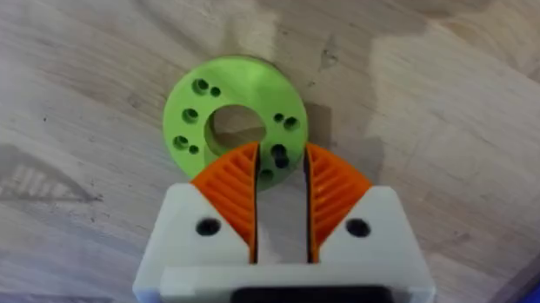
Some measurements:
**Question:** Which is at a greater distance from the camera, the spot at pixel (95, 135) or the spot at pixel (288, 14)?
**Answer:** the spot at pixel (95, 135)

**Question:** Please report the distance between the lens and the spot at pixel (371, 94). In m, please. Roughly is fine.
**Answer:** roughly 0.20 m

**Question:** Find the real distance, not the image one, between the spot at pixel (52, 164) and the spot at pixel (371, 94). In m, please. Roughly is fine.
**Answer:** roughly 0.22 m

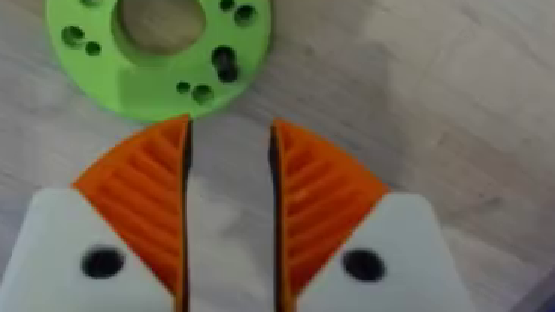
**Question:** Which is at a greater distance from the camera, the spot at pixel (46, 52) or the spot at pixel (246, 223)?
**Answer:** the spot at pixel (246, 223)

**Question:** Please report the distance between the lens and the spot at pixel (40, 285). In m, please. Roughly is fine.
**Answer:** roughly 0.13 m

**Question:** Find the real distance, not the image one, between the spot at pixel (40, 285) and the spot at pixel (246, 223). In m, please. Roughly is fine.
**Answer:** roughly 0.17 m

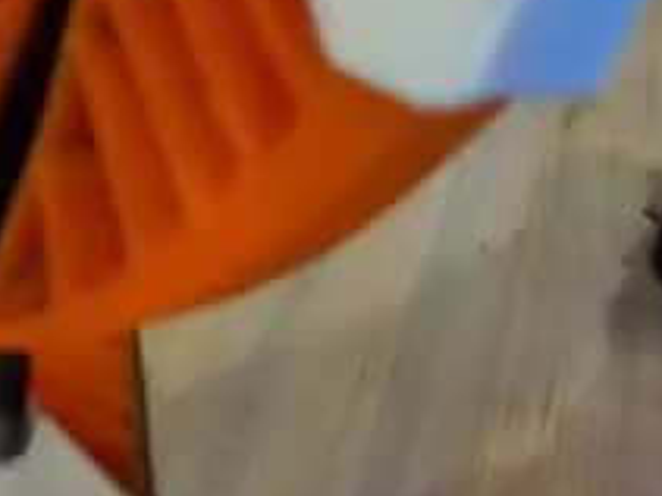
**Question:** Which is at a greater distance from the camera, the spot at pixel (491, 309) or the spot at pixel (465, 485)?
**Answer:** the spot at pixel (491, 309)

**Question:** Please report the distance between the lens and the spot at pixel (208, 252). In m, please. Roughly is fine.
**Answer:** roughly 0.12 m

**Question:** Find the real distance, not the image one, between the spot at pixel (578, 227) and the spot at pixel (208, 252). In m, please. Roughly is fine.
**Answer:** roughly 0.40 m

